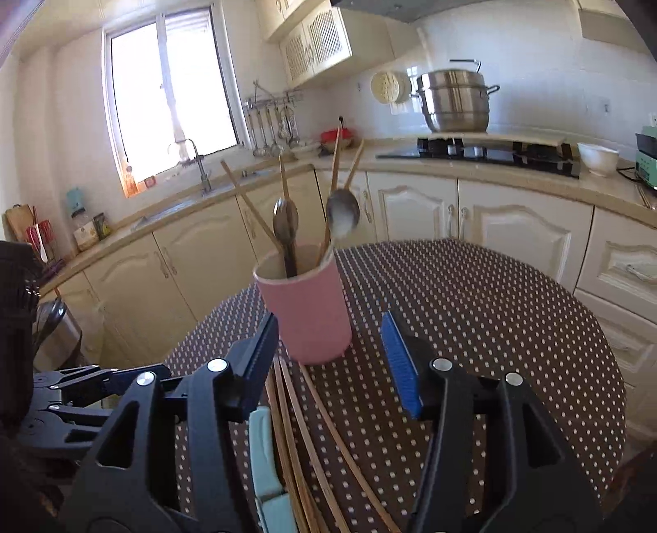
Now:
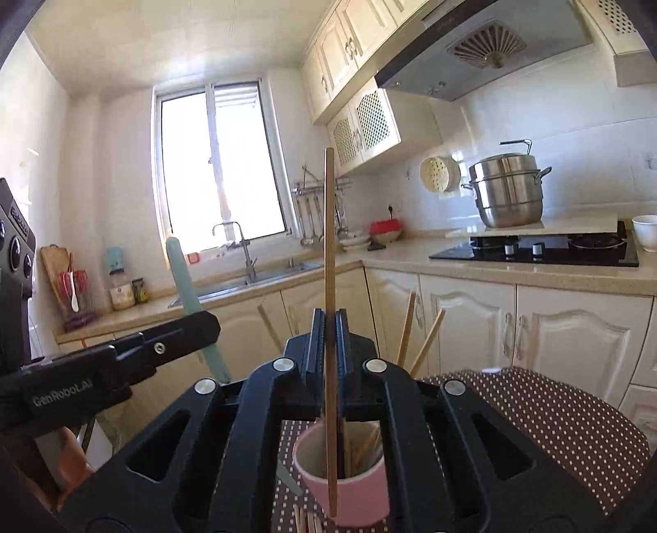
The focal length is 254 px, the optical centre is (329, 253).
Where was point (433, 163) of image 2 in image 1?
[384, 77]
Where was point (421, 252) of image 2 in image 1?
[370, 154]
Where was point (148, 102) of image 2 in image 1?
[98, 42]
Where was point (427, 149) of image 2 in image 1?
[379, 64]
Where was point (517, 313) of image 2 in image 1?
[459, 205]
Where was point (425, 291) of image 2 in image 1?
[373, 187]
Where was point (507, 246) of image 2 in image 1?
[450, 146]
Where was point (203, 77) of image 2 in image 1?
[153, 8]
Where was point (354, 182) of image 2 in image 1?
[305, 95]
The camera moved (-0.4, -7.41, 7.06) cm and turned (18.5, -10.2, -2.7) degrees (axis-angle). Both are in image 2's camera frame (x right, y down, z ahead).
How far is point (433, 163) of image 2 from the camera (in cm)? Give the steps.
In image 1: (384, 77)
Lens distortion: too large to triangulate
Estimated depth ≈ 130.8 cm
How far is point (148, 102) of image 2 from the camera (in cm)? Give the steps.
In image 1: (98, 42)
Lens distortion: too large to triangulate
Estimated depth ≈ 126.2 cm
